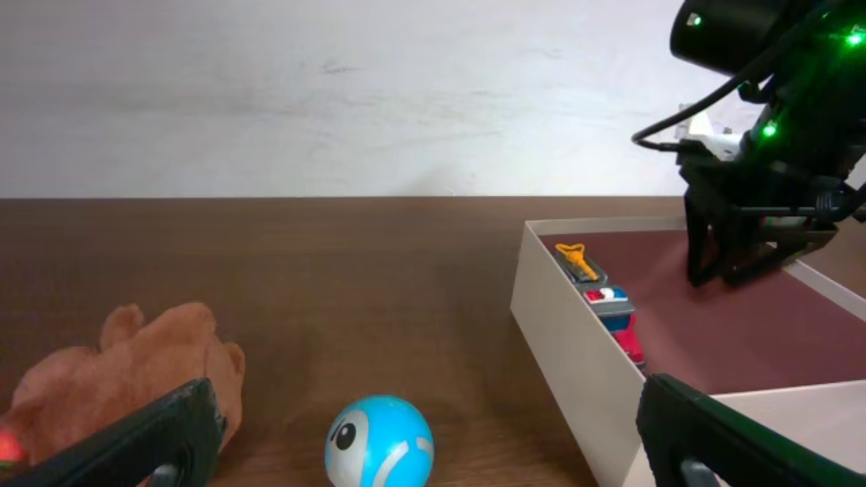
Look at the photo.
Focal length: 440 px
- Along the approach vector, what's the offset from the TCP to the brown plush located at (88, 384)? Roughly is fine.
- Still 10 cm.
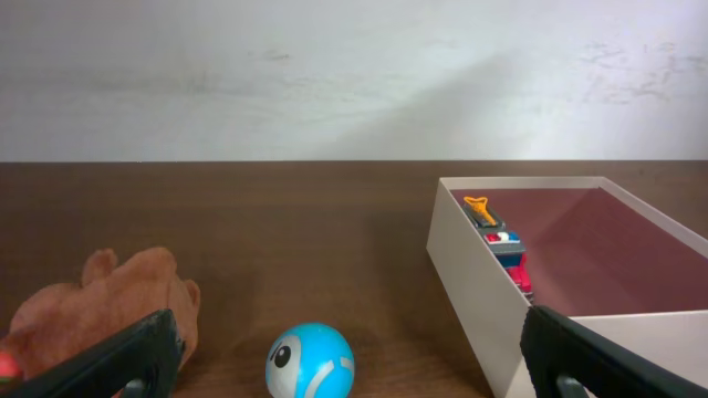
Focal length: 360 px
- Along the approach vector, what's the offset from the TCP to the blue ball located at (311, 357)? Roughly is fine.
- Still 8 cm.
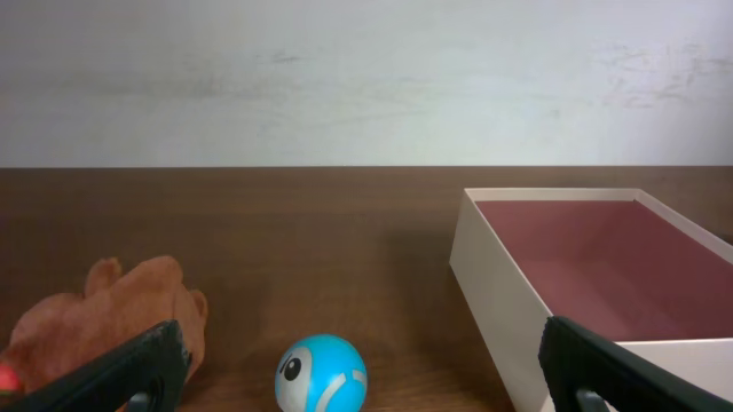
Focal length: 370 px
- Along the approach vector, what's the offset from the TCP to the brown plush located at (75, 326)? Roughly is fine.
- Still 10 cm.
